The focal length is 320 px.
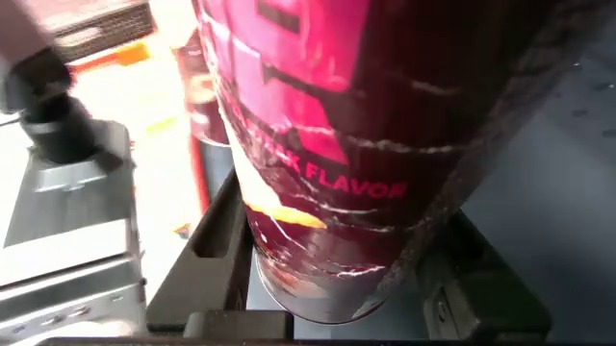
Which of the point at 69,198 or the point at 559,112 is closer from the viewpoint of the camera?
the point at 559,112

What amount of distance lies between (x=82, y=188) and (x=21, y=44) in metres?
0.178

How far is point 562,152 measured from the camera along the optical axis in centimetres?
24.7

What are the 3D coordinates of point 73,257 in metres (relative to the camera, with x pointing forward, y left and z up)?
(0.350, 0.260, -0.095)

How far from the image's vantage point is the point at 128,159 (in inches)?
18.04

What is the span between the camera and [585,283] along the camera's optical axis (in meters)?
0.190

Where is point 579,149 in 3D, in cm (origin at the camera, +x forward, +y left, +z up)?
(24.4, -21.5, 1.8)

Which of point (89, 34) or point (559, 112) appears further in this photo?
point (89, 34)

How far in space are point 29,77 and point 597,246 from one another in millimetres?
520

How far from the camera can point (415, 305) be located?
192 mm

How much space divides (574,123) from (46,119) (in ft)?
1.747

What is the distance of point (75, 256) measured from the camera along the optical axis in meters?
0.351

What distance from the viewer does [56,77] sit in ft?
1.160

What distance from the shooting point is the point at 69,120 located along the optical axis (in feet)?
1.259

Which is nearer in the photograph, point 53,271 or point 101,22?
point 53,271

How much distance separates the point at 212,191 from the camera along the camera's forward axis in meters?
0.248

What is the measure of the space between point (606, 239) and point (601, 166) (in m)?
0.065

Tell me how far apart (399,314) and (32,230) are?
408 mm

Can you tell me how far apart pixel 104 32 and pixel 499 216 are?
2.299 feet

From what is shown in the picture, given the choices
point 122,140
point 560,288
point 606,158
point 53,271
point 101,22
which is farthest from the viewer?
point 101,22

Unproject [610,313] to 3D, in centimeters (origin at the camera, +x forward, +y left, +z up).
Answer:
(17.9, -17.4, -8.1)

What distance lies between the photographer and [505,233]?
0.702 ft

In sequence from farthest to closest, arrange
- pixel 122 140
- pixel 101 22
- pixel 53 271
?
pixel 101 22 > pixel 122 140 > pixel 53 271
